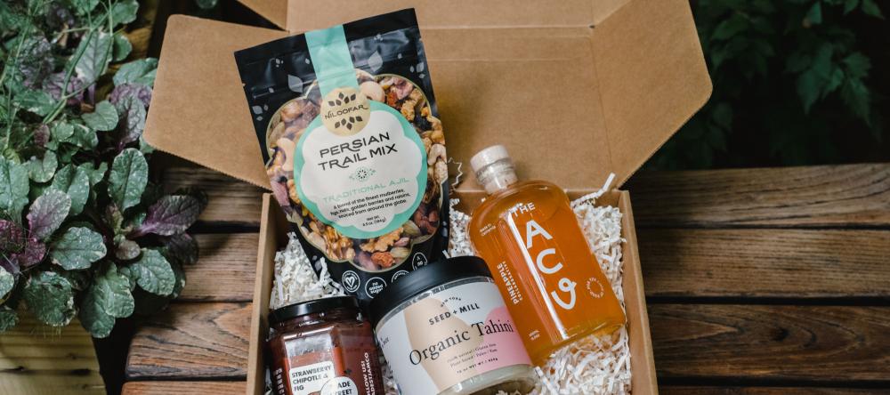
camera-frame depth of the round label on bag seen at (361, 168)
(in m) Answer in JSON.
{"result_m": 0.735}
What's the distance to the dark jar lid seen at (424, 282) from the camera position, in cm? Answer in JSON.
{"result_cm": 67.0}
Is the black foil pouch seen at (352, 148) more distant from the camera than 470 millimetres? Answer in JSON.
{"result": true}
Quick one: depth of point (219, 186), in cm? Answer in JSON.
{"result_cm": 81.6}
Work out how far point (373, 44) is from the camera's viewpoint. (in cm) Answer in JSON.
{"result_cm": 72.9}
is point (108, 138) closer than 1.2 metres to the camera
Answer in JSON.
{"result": true}
